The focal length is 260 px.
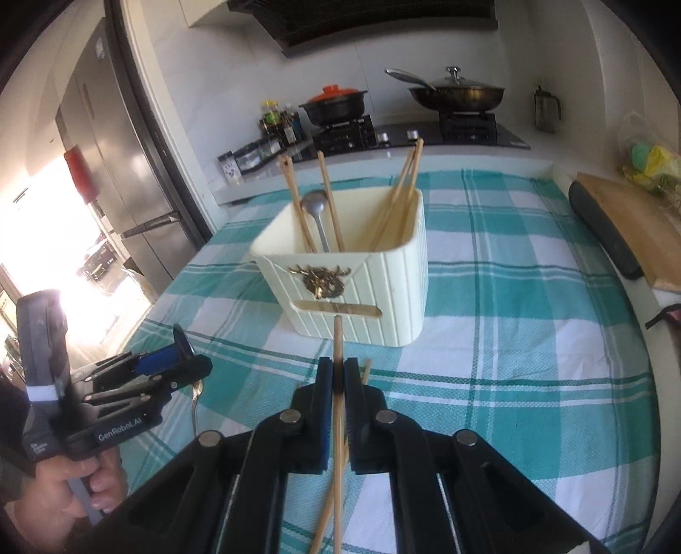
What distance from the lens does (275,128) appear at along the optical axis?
97.1 centimetres

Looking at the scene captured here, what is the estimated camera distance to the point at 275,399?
0.26 m

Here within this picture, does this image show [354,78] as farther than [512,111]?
Yes

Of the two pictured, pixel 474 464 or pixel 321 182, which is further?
pixel 321 182

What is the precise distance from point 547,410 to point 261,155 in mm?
1062

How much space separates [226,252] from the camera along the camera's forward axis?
552 mm

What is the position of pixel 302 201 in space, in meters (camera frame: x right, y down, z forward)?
(-0.041, -0.114, 0.304)

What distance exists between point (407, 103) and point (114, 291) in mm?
4818

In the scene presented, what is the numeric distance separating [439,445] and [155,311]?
0.58 m

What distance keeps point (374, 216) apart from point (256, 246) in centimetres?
13.7

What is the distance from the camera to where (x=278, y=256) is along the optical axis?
8.97 inches

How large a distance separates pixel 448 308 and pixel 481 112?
2.316 ft

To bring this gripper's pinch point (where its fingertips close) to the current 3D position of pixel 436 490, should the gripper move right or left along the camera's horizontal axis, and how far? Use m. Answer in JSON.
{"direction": "right", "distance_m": 0.023}

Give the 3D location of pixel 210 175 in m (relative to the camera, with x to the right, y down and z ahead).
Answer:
(-0.443, -0.419, 0.771)

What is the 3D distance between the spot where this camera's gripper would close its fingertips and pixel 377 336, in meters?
0.14

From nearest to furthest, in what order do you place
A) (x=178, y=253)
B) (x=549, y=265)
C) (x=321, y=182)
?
(x=549, y=265) < (x=321, y=182) < (x=178, y=253)

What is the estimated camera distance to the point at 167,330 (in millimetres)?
406

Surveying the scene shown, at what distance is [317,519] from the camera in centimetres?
16.2

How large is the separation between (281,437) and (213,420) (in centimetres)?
25.2

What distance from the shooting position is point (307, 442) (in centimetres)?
7.1

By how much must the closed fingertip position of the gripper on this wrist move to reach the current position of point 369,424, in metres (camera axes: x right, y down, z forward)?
(0.009, 0.005, -0.053)

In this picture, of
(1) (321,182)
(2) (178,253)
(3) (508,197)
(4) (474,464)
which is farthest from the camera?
(2) (178,253)

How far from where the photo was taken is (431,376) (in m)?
0.24

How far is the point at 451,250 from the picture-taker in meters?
0.35

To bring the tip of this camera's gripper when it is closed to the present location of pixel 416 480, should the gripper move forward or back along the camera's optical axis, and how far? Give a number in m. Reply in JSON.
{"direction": "back", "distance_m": 0.078}

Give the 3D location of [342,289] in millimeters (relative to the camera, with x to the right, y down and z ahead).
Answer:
(5, -5, 229)

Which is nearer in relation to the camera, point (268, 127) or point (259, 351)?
point (259, 351)
